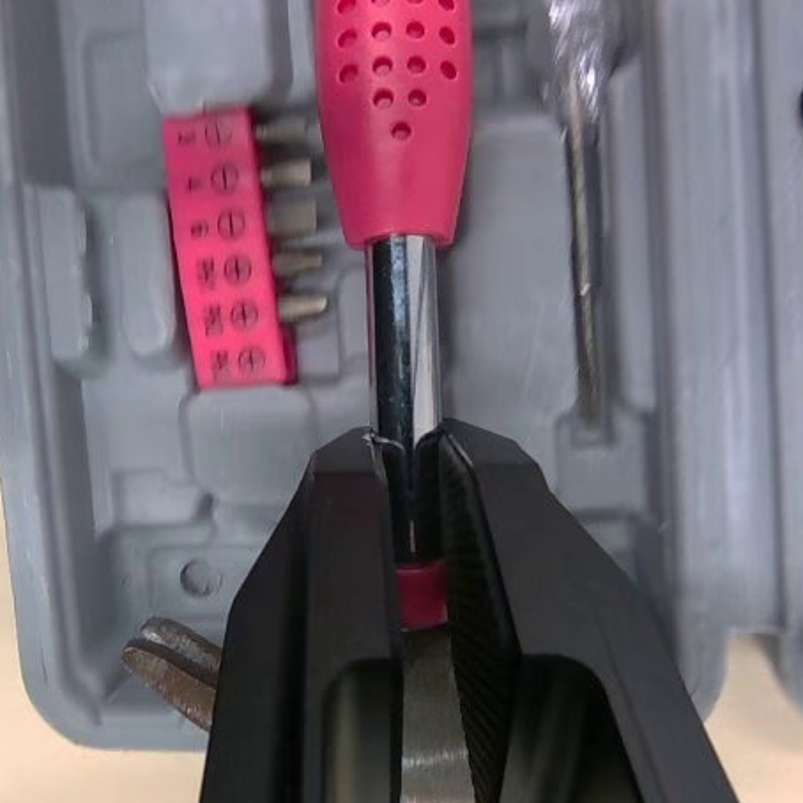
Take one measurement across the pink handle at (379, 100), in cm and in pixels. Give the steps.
Actual size ≈ 2.2 cm
Endpoints: (319, 102), (471, 99)
Size in the image = √((471 - 319)² + (102 - 99)²) = 152 px
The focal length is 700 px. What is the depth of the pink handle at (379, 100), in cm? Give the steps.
Depth = focal length × actual size / size in the image = 700 × 2.2 / 152 = 10.1 cm
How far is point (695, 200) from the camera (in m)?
0.105
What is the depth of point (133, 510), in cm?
13.3
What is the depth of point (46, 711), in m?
0.122
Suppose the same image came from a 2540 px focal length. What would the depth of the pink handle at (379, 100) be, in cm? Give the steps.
Depth = focal length × actual size / size in the image = 2540 × 2.2 / 152 = 36.8 cm
